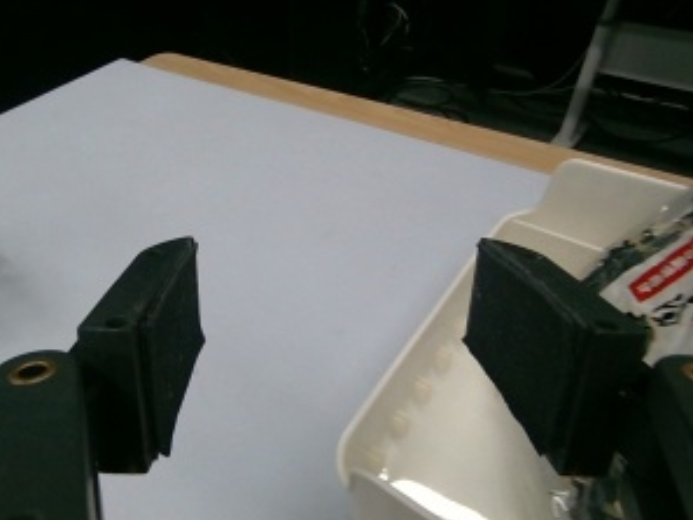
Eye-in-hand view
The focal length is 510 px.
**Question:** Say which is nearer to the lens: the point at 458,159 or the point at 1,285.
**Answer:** Between the point at 458,159 and the point at 1,285, the lens is nearest to the point at 1,285.

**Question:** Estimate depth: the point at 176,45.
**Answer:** The picture puts the point at 176,45 at a depth of 1520 mm.

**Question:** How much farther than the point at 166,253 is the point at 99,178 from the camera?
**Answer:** The point at 99,178 sits deeper in the scene than the point at 166,253, by 372 mm.

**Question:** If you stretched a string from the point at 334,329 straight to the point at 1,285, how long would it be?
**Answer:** The segment joining the point at 334,329 and the point at 1,285 has a length of 258 mm.

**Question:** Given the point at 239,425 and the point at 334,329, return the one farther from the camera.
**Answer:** When the point at 239,425 and the point at 334,329 are compared by camera distance, the farther is the point at 334,329.

